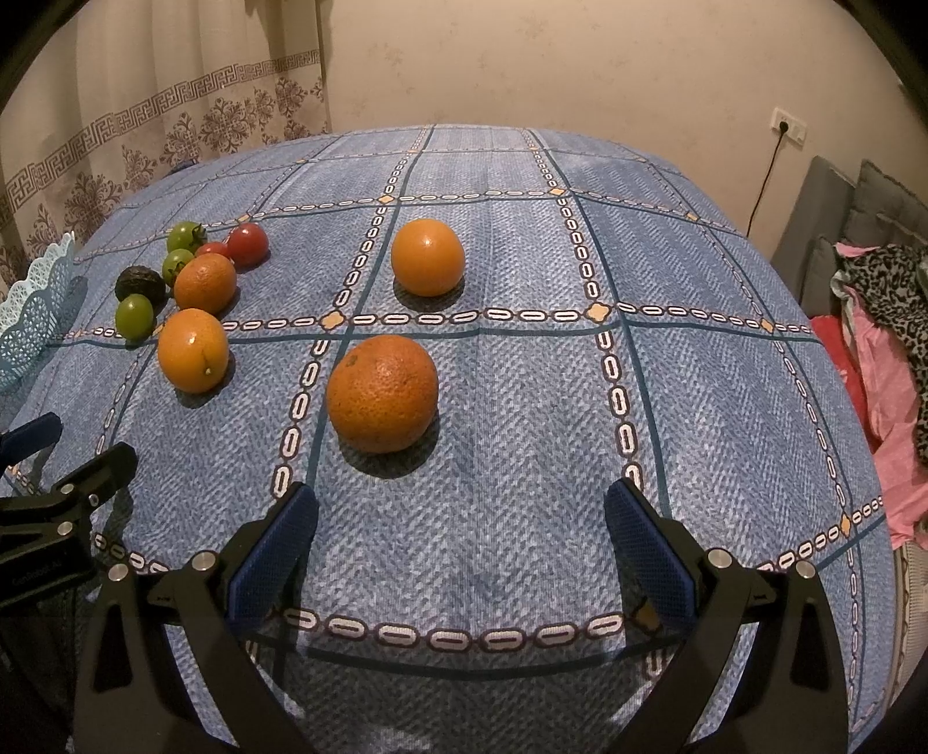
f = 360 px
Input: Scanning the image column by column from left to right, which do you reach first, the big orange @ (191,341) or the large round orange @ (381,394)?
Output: the big orange
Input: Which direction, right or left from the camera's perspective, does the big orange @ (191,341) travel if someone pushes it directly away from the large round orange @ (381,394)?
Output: left
